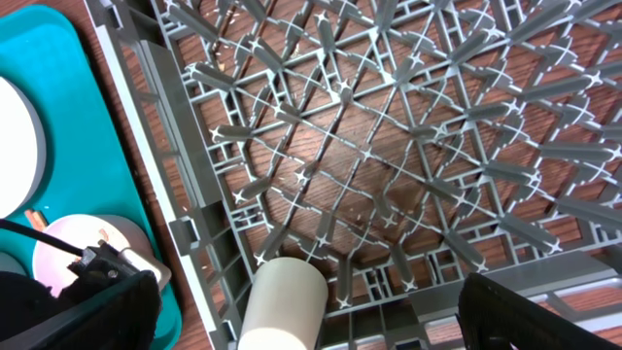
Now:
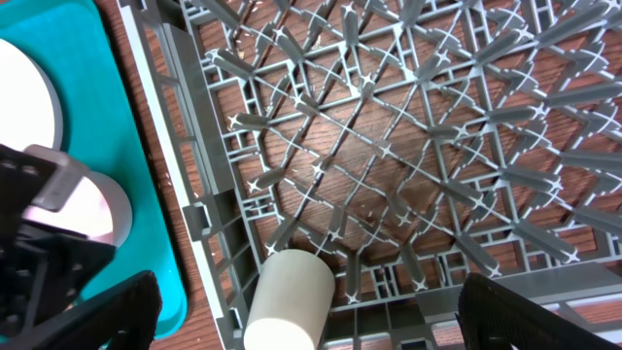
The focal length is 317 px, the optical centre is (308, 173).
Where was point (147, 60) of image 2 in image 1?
[125, 78]
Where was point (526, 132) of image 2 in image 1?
[504, 128]
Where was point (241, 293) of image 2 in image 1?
[234, 304]
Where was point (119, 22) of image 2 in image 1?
[96, 42]
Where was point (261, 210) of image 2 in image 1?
[250, 220]
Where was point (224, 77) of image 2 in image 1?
[206, 90]
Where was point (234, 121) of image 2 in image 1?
[216, 133]
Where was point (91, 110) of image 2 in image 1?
[74, 130]
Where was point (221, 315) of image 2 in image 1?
[214, 328]
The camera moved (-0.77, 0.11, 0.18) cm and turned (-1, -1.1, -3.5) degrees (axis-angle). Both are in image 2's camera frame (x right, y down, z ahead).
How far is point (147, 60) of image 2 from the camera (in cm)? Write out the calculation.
Same point in image 1: (125, 78)
Lens distortion: small
Corrected for the turn = (125, 78) rotated by (1, 1.1, 3.5) degrees = (138, 62)
Shift in x = 138 - 147 = -9 px, too small to triangulate
Depth by eye ≈ 24.2 cm
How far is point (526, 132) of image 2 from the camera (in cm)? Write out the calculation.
Same point in image 1: (504, 128)
Lens distortion: small
Corrected for the turn = (504, 128) rotated by (1, 1.1, 3.5) degrees = (516, 134)
Shift in x = 516 - 526 = -10 px
Pixels from centre = 516 - 308 = 208 px
Depth = (focal length × move right - pixels from centre × move ahead) / shift = (317 × (-0.77) - 208 × 0.18) / (-10) = (-244.09 - 37.44) / (-10) = -281.53 / (-10) = 28.2 cm
